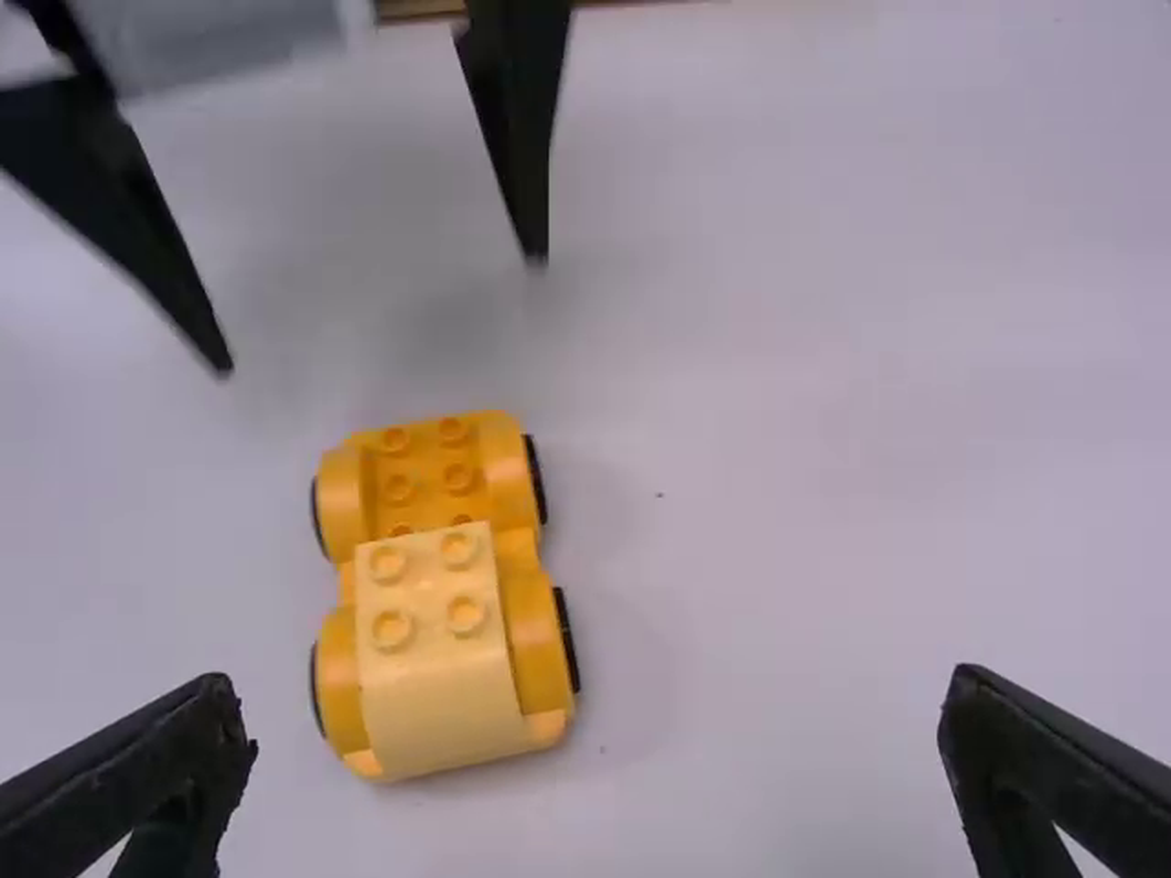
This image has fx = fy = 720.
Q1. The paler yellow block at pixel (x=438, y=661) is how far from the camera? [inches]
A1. 6.0

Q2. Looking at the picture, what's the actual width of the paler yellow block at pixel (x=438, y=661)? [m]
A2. 0.052

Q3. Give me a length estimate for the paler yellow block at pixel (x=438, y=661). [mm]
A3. 94

